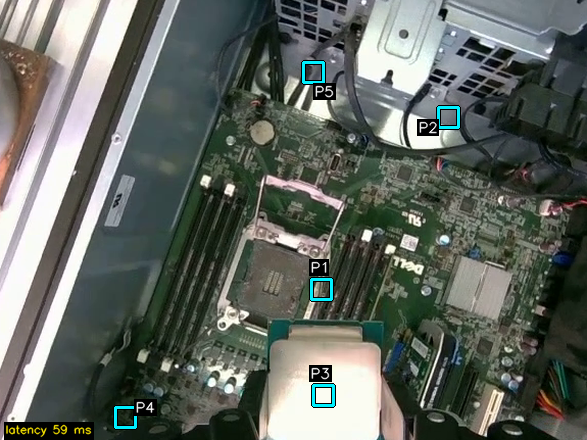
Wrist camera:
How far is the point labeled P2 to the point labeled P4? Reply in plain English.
Just about 14.7 inches.

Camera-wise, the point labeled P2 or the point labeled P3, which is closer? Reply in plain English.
The point labeled P3, I think.

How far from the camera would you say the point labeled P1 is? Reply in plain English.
It's roughly 13.0 inches from the lens.

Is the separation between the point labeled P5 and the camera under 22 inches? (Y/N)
Y

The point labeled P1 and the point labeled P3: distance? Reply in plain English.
Approximately 7.1 inches.

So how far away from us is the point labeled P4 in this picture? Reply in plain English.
About 13.1 inches.

